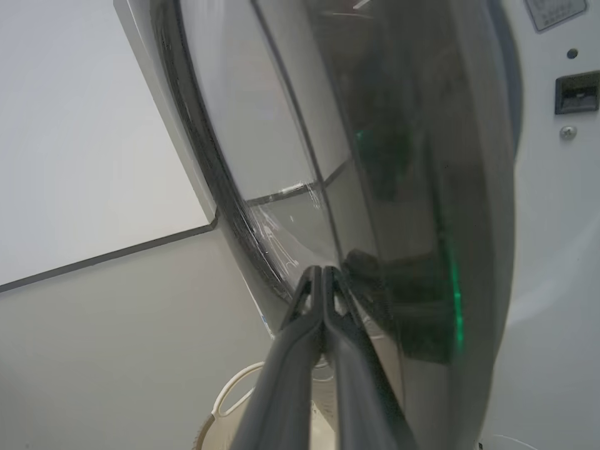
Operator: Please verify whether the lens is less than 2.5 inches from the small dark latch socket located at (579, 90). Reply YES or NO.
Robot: NO.
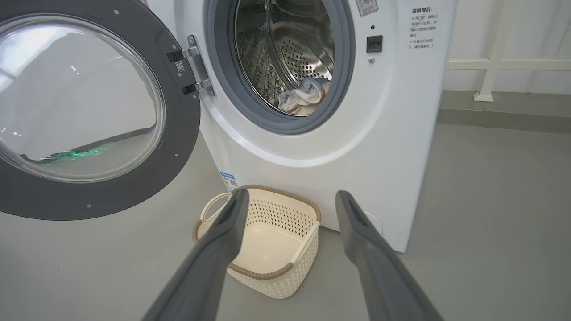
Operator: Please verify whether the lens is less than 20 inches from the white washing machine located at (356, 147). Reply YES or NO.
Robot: YES.
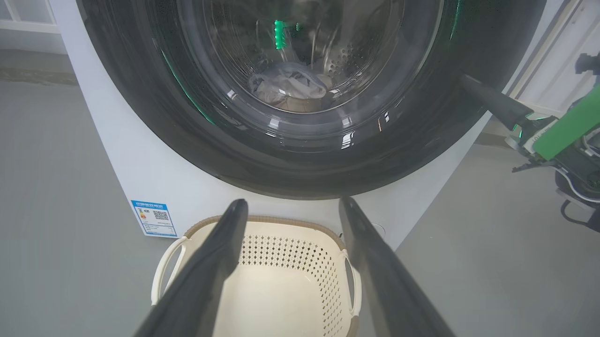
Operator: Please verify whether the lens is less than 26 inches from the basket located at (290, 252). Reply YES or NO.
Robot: YES.
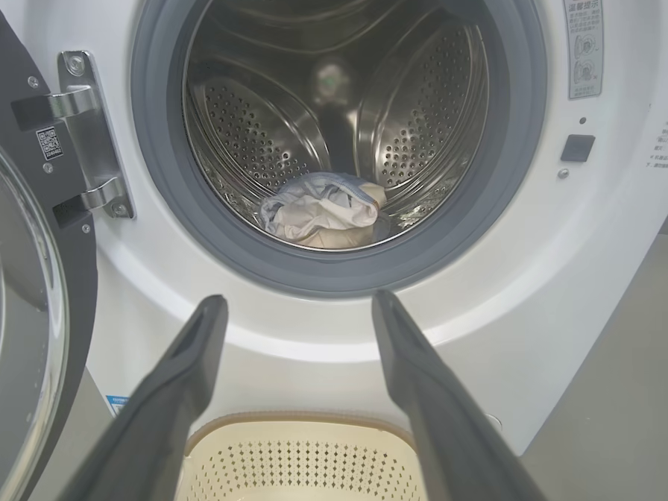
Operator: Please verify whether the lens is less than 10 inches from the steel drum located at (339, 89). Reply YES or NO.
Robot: NO.
